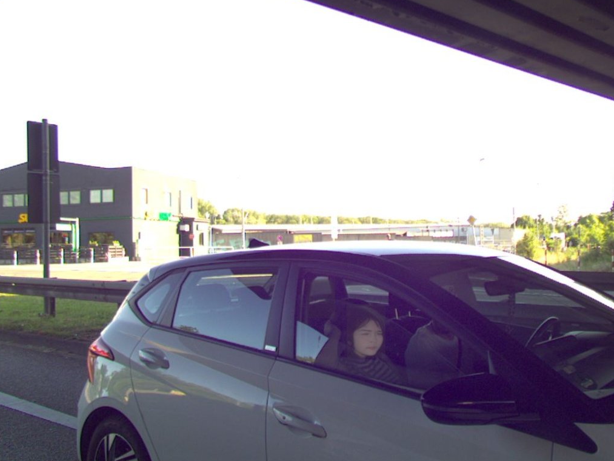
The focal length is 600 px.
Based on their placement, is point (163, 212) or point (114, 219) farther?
point (163, 212)

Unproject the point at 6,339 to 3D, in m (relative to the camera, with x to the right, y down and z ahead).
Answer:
(-4.49, 1.58, 9.19)

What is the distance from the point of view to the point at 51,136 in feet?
37.4

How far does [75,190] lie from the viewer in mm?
49855

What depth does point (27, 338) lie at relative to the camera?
8.92m

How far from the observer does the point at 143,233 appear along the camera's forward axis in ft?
162

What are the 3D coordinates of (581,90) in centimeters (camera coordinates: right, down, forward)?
(660, -326, 1435)

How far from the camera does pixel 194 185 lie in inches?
2274

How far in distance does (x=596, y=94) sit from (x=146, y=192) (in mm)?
41145

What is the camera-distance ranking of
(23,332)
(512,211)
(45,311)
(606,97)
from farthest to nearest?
1. (512,211)
2. (606,97)
3. (45,311)
4. (23,332)

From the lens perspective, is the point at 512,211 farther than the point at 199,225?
No

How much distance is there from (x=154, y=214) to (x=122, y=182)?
401 centimetres

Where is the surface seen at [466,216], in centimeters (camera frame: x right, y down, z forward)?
(806, -67, 3031)

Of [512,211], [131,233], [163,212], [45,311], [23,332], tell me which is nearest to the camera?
[23,332]

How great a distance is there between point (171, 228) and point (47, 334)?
45414 mm

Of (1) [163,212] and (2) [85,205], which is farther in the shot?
(1) [163,212]

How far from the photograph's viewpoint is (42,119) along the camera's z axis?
1119cm

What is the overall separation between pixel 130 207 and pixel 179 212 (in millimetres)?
7173

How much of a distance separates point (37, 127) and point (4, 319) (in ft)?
11.1

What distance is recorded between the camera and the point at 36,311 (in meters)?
12.1

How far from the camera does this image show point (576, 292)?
255 centimetres

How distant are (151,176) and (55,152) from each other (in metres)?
40.2

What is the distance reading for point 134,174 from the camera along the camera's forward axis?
160 ft
